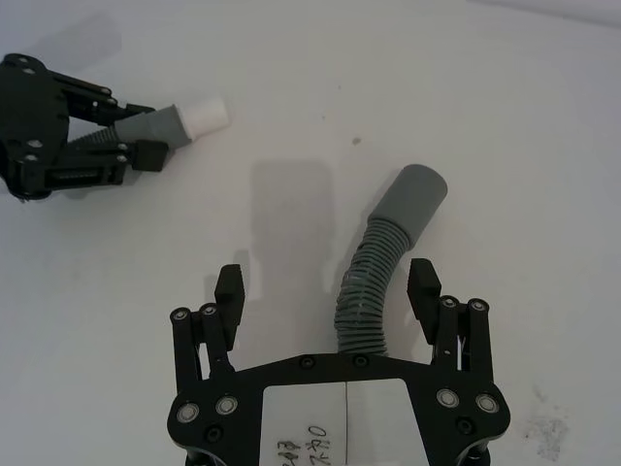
> Please verify whether the lens is less than 200 millimeters from the white label at pixel column 340, row 427.
A) No
B) Yes
B
> Please verify whether the lens is less than 80 millimeters from the open cuff at pixel column 414, row 197.
A) Yes
B) No
B
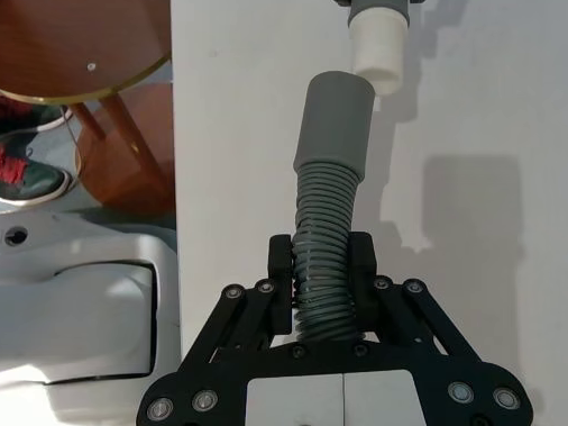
> Please verify whether the lens is less than 1300 millimeters from the round brown wooden stool at pixel column 55, row 15.
A) No
B) Yes
B
> Please verify whether the lens is less than 1000 millimeters from the spot at pixel column 115, row 399.
A) No
B) Yes
B
